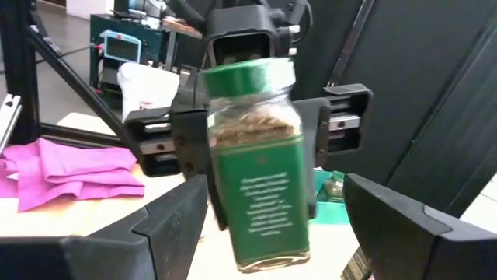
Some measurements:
Query: length the green lid near <262, 75> please
I need it in cm.
Result: 4.1
Query: What width must the gripper clear to close on the green lid near <262, 75>, in cm?
Result: 1.4
Query: Find the real distance, not the image one, between the green-lidded jar near <256, 137> and the green lid near <262, 75>. I need it in cm.
Result: 2.7
